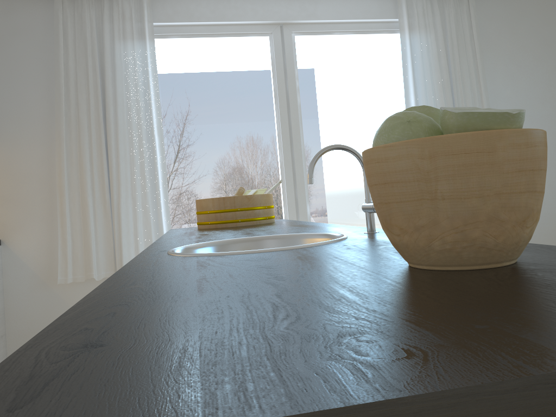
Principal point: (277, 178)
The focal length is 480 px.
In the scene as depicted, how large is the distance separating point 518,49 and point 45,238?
4.07 meters

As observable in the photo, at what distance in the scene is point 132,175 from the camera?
11.2 feet

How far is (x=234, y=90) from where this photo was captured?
377 centimetres

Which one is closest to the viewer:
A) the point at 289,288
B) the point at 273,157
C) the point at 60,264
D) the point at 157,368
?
the point at 157,368

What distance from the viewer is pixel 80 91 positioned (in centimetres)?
342

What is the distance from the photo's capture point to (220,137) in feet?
12.2

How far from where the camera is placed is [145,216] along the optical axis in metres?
3.40

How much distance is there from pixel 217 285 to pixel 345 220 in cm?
337

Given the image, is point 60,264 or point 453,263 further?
point 60,264

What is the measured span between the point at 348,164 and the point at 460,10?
63.1 inches

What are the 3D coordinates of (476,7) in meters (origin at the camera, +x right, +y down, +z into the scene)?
(1.69, -1.45, 4.08)

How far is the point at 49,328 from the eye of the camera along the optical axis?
1.30 feet

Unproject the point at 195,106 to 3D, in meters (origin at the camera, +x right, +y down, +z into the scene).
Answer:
(-0.64, -0.55, 3.71)

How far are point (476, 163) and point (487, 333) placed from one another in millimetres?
226

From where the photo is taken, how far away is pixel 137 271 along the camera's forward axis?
2.45 ft

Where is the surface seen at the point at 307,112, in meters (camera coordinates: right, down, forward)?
(0.24, -0.53, 3.86)

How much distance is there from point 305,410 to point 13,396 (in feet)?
0.51

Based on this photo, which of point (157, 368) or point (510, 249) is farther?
point (510, 249)

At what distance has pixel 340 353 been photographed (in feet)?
0.89

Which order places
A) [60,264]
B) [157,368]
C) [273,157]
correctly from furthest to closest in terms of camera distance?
[273,157], [60,264], [157,368]

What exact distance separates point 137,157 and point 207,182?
0.56m

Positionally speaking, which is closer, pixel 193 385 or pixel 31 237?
pixel 193 385

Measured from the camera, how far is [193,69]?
3728mm
